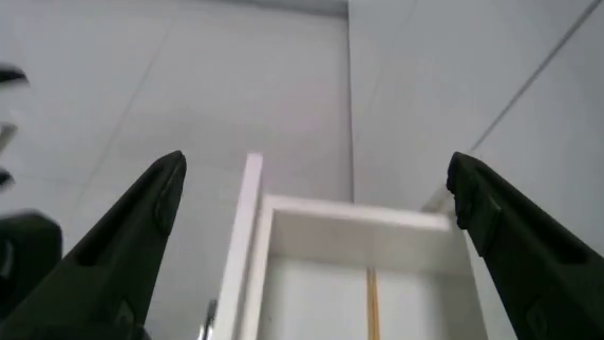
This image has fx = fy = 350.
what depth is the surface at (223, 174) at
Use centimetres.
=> 100.6 centimetres
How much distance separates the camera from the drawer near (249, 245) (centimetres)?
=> 33.3 centimetres
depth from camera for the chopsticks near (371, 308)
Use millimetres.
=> 471 millimetres
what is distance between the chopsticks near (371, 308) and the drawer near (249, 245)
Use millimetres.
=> 232 millimetres
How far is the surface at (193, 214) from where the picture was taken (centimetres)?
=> 93.5 centimetres
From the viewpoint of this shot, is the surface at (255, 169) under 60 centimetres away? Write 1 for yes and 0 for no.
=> 1
